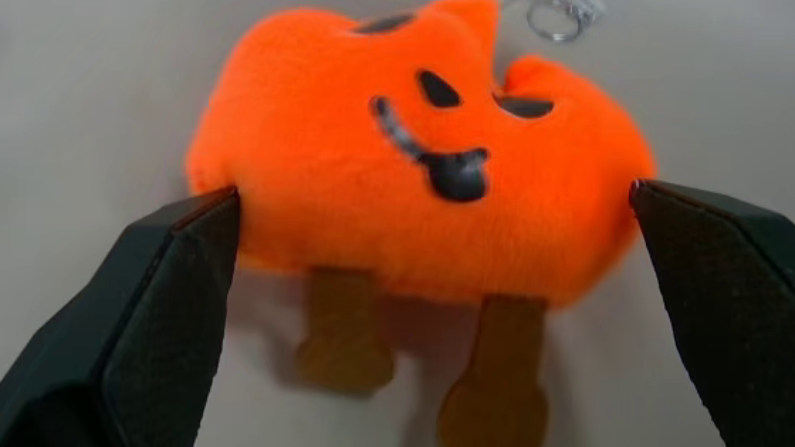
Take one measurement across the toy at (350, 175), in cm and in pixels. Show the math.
Physical span ~ 7.9 cm
Edges: (206, 111), (594, 283)
Span in the image = sqrt((594 - 206)**2 + (283 - 111)**2) = 424 px
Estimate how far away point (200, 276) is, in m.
0.082
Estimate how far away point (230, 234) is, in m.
0.096
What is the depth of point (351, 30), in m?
0.108
